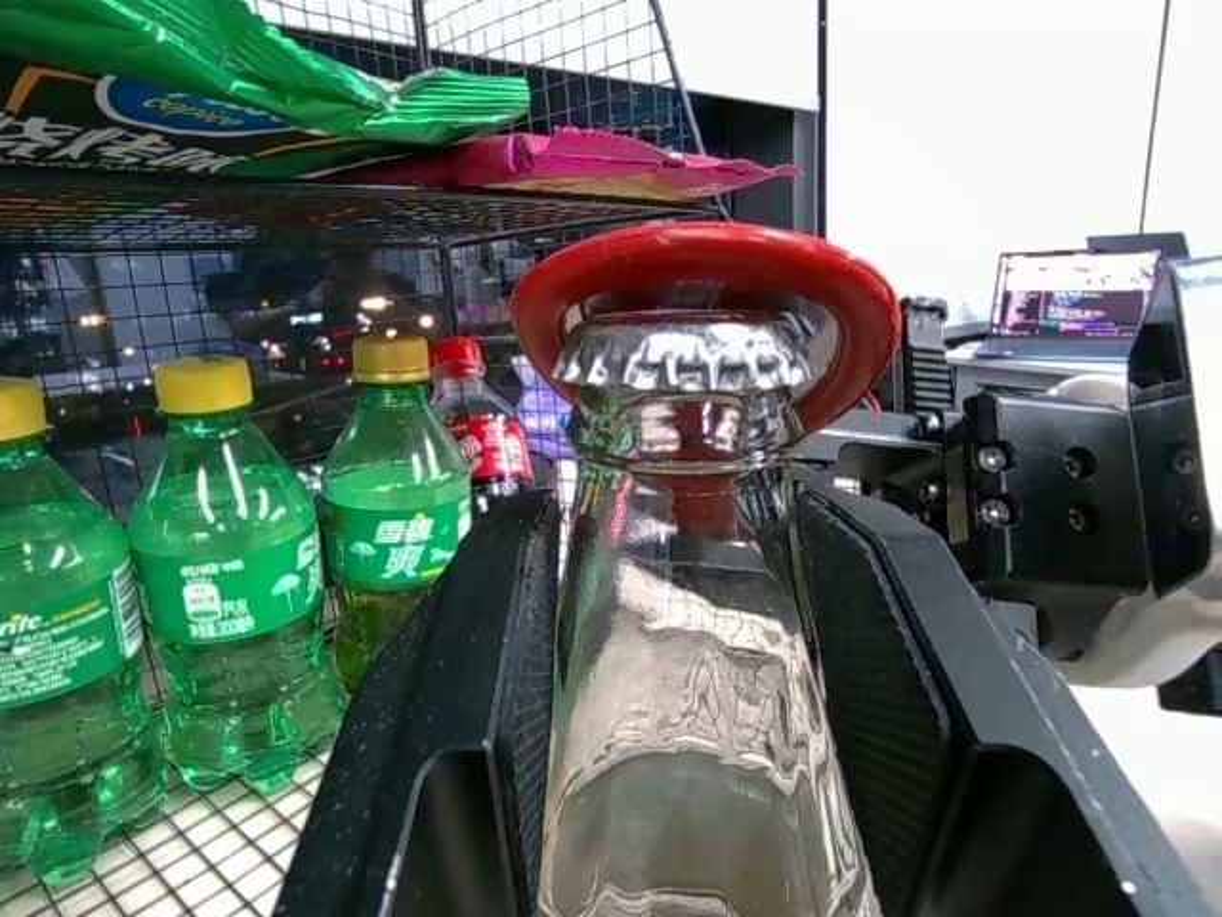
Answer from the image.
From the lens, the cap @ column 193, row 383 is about 253 mm away.
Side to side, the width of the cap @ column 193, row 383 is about 19 mm.
